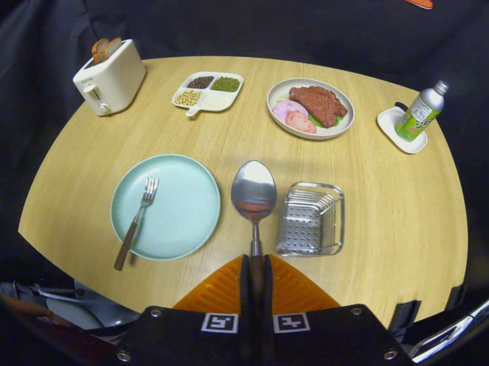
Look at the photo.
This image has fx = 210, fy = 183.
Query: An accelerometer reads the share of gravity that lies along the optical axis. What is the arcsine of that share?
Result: 65°
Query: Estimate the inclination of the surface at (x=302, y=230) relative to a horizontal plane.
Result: 1°
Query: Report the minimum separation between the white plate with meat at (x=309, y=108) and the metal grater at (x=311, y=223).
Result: 5.8 inches
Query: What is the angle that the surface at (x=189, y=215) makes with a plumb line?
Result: 87°
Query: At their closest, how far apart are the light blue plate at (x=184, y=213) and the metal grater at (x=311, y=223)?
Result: 3.7 inches
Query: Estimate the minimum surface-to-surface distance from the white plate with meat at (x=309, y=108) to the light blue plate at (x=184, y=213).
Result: 7.0 inches
